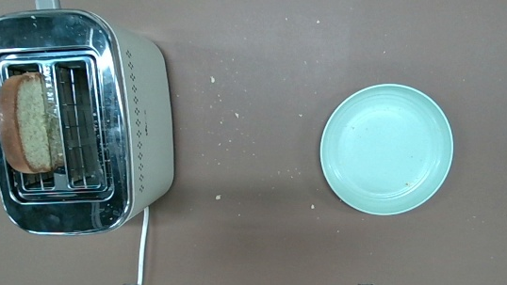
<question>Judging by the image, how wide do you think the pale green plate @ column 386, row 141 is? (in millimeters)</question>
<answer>199</answer>
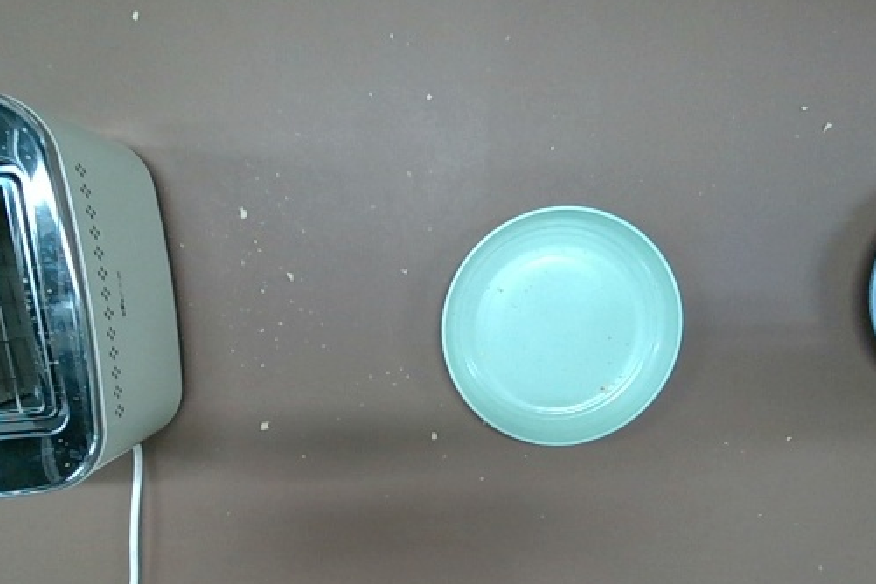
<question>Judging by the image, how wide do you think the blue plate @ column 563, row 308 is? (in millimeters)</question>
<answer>198</answer>
